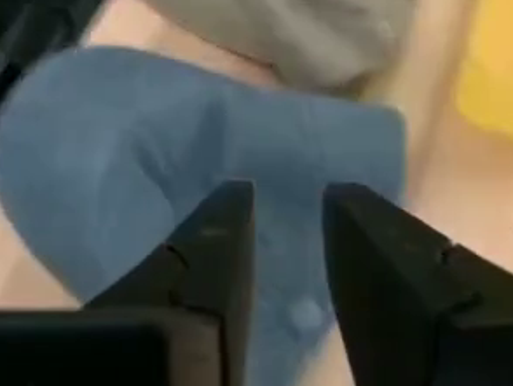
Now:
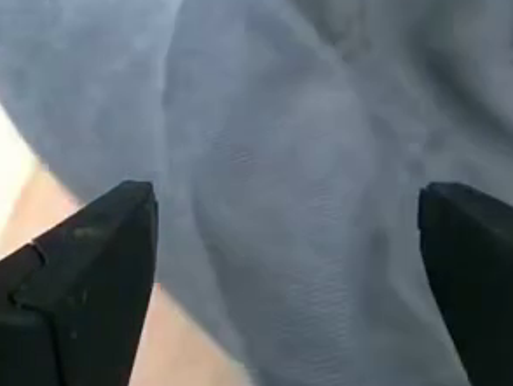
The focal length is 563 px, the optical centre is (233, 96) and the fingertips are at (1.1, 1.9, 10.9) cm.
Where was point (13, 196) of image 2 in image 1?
[9, 269]
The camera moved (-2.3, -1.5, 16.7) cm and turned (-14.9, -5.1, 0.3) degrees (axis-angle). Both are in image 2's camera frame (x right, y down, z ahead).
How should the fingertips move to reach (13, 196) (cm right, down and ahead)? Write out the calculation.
Same point in image 1: (9, 269)
Lens distortion: small
Corrected for the turn = (9, 269) rotated by (14.9, 5.1, -0.3) degrees = (74, 116)
Shift in y = 116 − 196 = -80 px
Pixels from centre = 116 − 96 = 20 px
Depth = (focal length × move down − pixels from centre × move ahead) ÷ shift = (563 × (-1.5) − 20 × 16.7) ÷ (-80) = (-844.5 − 334) ÷ (-80) = -1178.5 ÷ (-80) = 14.7 cm
Right of the camera = (x − centre x) × depth ÷ focal length = (13 − 233) × 14.7 ÷ 563 = -5.7 cm
Down from the camera = (y − centre y) × depth ÷ focal length = (196 − 96) × 14.7 ÷ 563 = 2.6 cm
From the fingertips = (right, down, depth) − fingertips = (-5.7, 2.6, 14.7) − (1.1, 1.9, 10.9) = (-6.8, 0.7, 3.8) cm
Between the fingers? no
